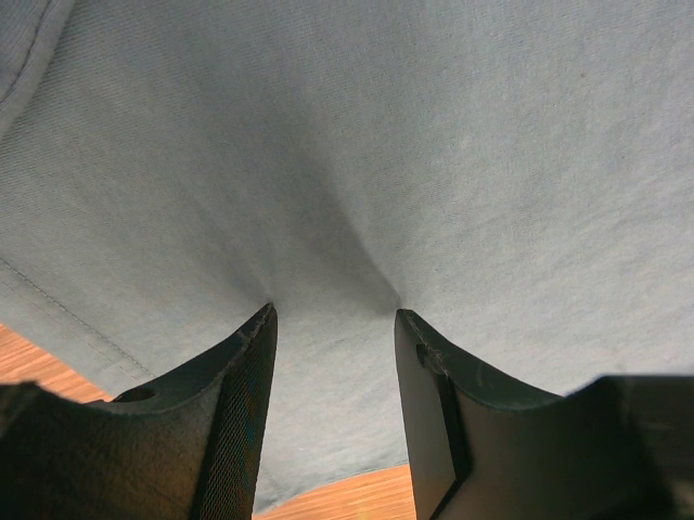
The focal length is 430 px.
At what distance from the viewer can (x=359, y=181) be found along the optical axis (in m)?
0.119

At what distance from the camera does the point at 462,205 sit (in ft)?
0.417

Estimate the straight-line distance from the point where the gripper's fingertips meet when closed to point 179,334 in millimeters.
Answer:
60

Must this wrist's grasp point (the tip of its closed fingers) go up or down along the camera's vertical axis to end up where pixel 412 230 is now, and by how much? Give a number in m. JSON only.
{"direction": "up", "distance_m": 0.028}

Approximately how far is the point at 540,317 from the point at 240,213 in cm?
12.0

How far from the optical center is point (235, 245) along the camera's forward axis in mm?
131

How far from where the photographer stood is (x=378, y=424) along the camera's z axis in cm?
21.3

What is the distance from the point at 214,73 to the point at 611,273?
0.144 meters

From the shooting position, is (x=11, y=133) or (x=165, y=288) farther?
(x=165, y=288)

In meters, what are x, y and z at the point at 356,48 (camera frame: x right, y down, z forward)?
(0.002, -0.049, 0.096)

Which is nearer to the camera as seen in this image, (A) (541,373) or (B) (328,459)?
(A) (541,373)

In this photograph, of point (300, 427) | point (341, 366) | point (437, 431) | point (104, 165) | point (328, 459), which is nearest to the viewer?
point (437, 431)

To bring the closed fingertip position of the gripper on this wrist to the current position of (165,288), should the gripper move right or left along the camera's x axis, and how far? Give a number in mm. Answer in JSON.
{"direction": "left", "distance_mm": 58}

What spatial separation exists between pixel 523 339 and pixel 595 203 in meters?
0.067

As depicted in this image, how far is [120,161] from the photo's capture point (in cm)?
11.0

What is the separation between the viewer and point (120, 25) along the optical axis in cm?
9.0

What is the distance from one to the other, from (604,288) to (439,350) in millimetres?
92

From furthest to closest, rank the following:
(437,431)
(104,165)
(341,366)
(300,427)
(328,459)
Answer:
(328,459) → (300,427) → (341,366) → (104,165) → (437,431)

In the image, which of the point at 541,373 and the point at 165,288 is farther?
the point at 541,373

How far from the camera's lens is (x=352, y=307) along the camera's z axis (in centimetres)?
15.4

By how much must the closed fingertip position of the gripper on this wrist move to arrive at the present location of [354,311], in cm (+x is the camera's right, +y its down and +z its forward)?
(0.6, 0.0, 0.6)

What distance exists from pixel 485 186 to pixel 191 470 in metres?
0.102

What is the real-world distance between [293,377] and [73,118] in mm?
122

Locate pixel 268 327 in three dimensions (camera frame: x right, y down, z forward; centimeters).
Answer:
(-2.4, 2.0, 12.9)

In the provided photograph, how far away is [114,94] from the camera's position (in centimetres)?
9.9

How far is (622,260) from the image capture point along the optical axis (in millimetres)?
148

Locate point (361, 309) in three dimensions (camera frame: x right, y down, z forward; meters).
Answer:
(0.005, 0.017, 0.155)
